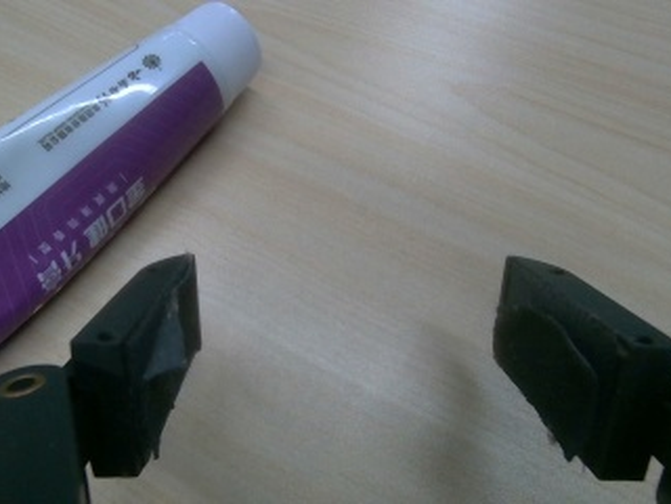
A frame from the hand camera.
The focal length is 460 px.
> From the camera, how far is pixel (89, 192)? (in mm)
Somewhere near 112 millimetres.
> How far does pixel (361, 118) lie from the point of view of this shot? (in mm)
Pixel (361, 118) sits about 159 millimetres away.
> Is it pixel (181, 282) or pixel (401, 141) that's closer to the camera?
Going with pixel (181, 282).
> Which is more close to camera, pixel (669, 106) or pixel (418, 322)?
Pixel (418, 322), it seems.
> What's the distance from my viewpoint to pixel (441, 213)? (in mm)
Around 143 millimetres.
